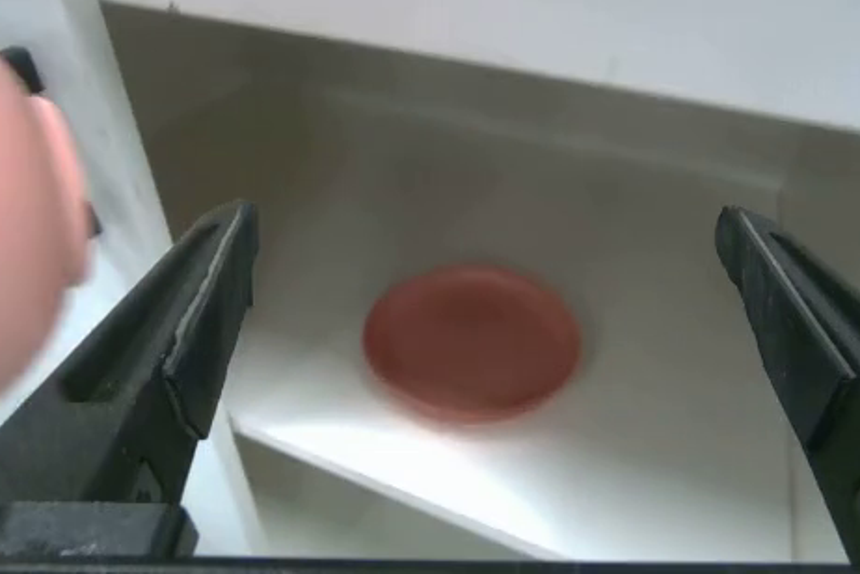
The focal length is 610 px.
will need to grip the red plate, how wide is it Something like 16.9 centimeters.
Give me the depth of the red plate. It's roughly 47.5 centimeters from the lens.
